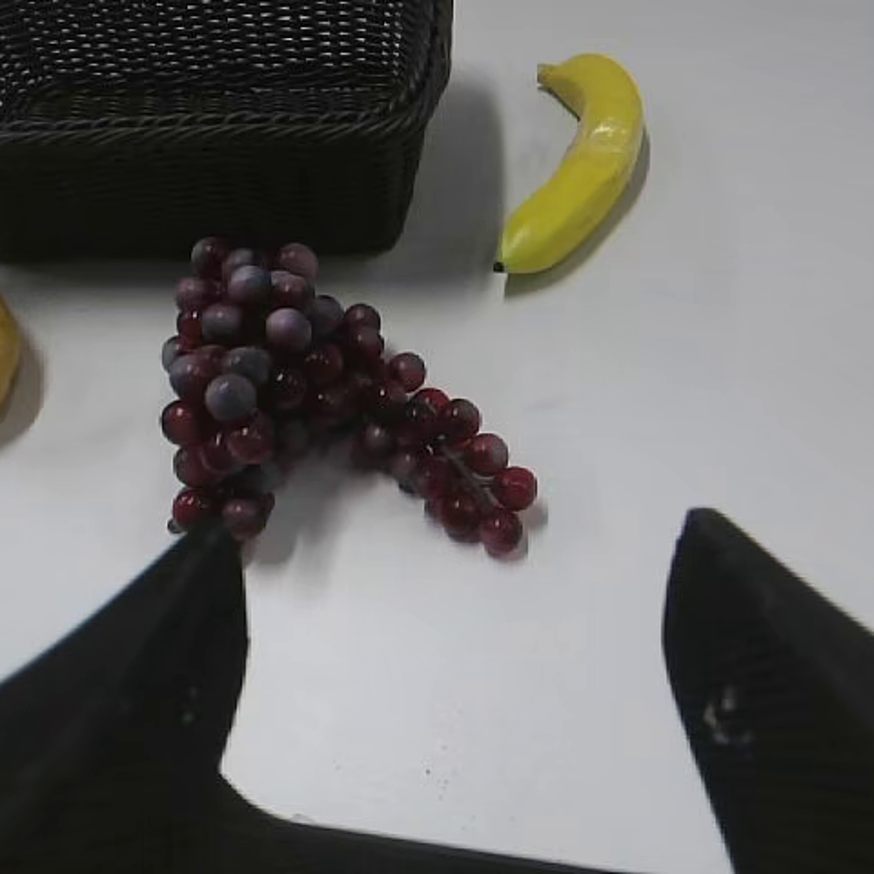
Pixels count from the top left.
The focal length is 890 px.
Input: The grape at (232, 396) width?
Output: 1.8 centimetres
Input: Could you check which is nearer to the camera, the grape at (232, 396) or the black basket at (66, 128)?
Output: the grape
